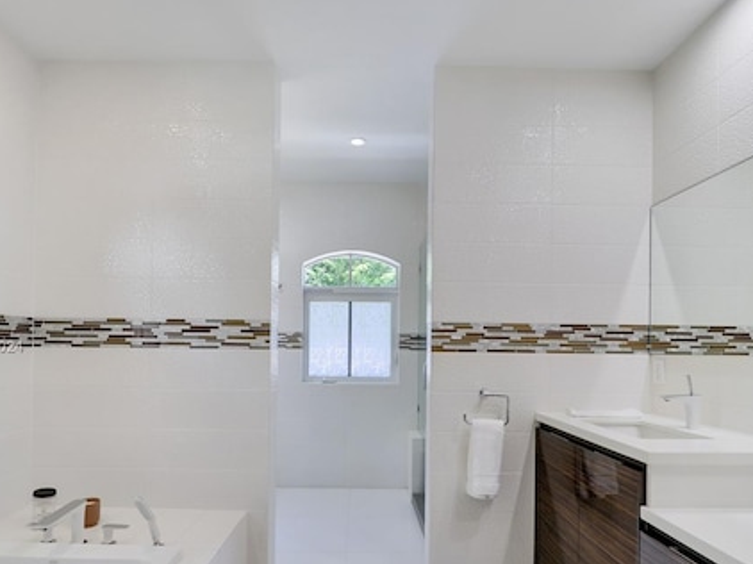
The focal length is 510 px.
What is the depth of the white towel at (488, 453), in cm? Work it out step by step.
Opposite edges: (486, 417), (483, 499)
Physical size ~ 39.5 cm
Size in the image = sqrt((486 - 483)**2 + (499 - 417)**2) = 82 px
Depth = focal length * physical size / size in the image = 510 * 39.5 / 82 = 245.7 cm
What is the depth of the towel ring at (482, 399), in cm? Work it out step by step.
Opposite edges: (463, 415), (510, 414)
Physical size ~ 24.1 cm
Size in the image = sqrt((510 - 463)**2 + (415 - 414)**2) = 47 px
Depth = focal length * physical size / size in the image = 510 * 24.1 / 47 = 261.5 cm
